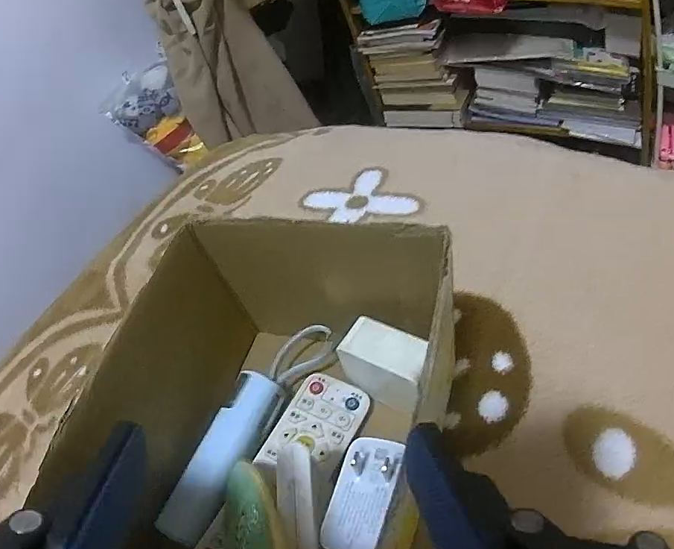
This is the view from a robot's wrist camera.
the surface at [660, 242] further from lens than the surface at [599, 93]
=> Nope
How far off is the surface at [240, 195] from whoever took this picture, in mm? No need to be exact.
=> 481 mm
Estimate the distance that separates the surface at [240, 195] and the surface at [150, 102]. [mm] No need to be exact.
=> 781 mm
